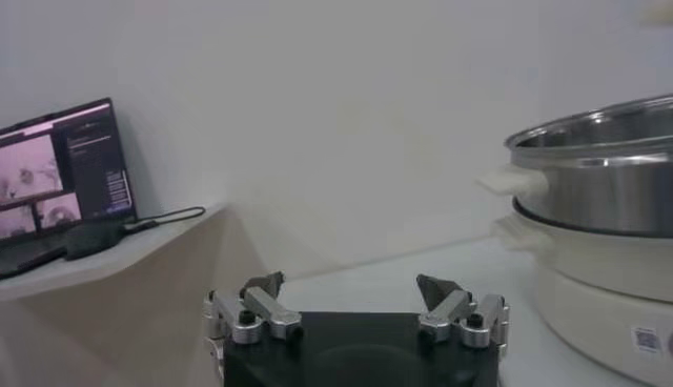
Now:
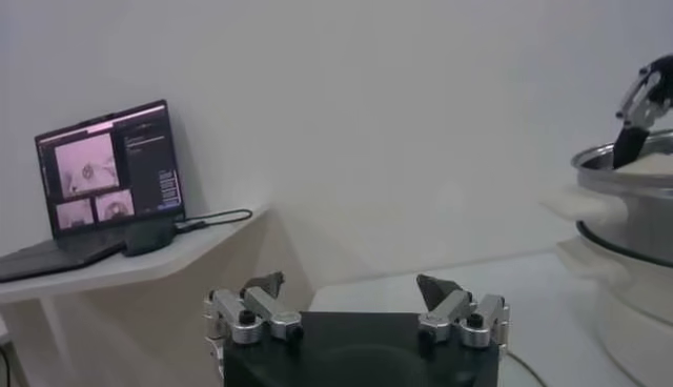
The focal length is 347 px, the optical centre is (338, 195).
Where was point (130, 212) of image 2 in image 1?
[77, 217]
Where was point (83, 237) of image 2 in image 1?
[23, 245]
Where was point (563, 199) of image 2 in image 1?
[496, 177]
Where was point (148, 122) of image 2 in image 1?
[92, 122]
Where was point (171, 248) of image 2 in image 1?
[117, 249]
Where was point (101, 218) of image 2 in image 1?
[44, 225]
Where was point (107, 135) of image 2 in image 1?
[47, 136]
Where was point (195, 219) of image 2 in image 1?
[146, 219]
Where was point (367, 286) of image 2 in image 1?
[327, 278]
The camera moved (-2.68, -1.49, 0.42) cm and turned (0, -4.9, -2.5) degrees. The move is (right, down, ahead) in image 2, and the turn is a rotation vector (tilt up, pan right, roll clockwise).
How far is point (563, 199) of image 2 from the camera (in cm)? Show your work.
Match in image 1: (496, 177)
Lens distortion: small
Corrected for the turn = (496, 177) rotated by (0, 4.9, 2.5) degrees = (534, 184)
Shift in x = 534 − 563 = -29 px
Pixels from centre = 534 − 338 = 196 px
Depth = (focal length × move right − pixels from centre × move ahead) ÷ shift = (347 × (-2.68) − 196 × 0.42) ÷ (-29) = (-929.96 − 82.32) ÷ (-29) = -1012.28 ÷ (-29) = 34.9 cm
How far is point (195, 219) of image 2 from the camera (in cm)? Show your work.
Match in image 1: (146, 219)
Lens distortion: small
Corrected for the turn = (146, 219) rotated by (0, 4.9, 2.5) degrees = (182, 211)
Shift in x = 182 − 195 = -13 px
Pixels from centre = 182 − 338 = -156 px
Depth = (focal length × move right − pixels from centre × move ahead) ÷ shift = (347 × (-2.68) − (-156) × 0.42) ÷ (-13) = (-929.96 − (-65.52)) ÷ (-13) = -864.44 ÷ (-13) = 66.5 cm
